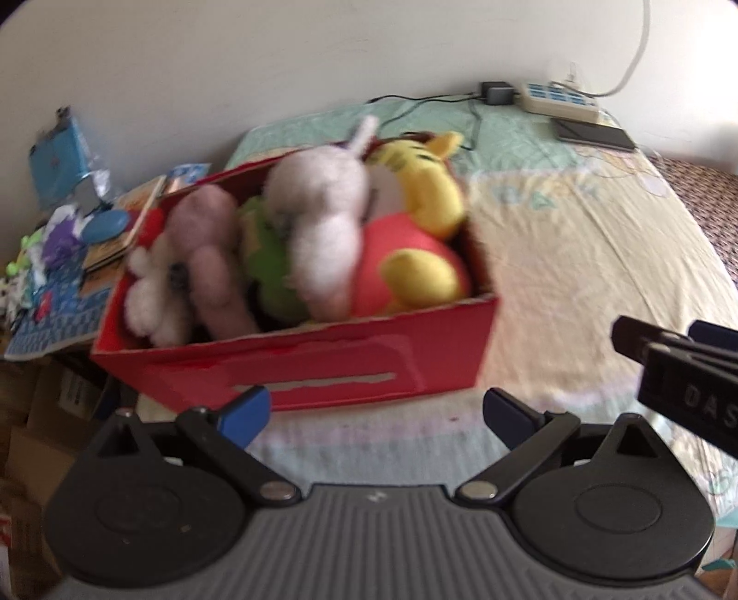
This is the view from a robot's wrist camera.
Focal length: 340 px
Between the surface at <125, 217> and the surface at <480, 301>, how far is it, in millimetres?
About 608 mm apart.
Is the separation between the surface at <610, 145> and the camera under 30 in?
yes
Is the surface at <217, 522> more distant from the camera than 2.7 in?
no
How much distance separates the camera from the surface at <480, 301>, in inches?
Close to 7.0 in.
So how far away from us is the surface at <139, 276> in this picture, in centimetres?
Maybe 24.6 cm.
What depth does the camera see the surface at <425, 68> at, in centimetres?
The depth is 56.0 cm.
